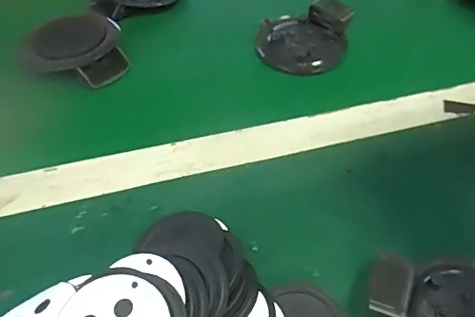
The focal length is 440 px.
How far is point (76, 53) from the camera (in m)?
0.40
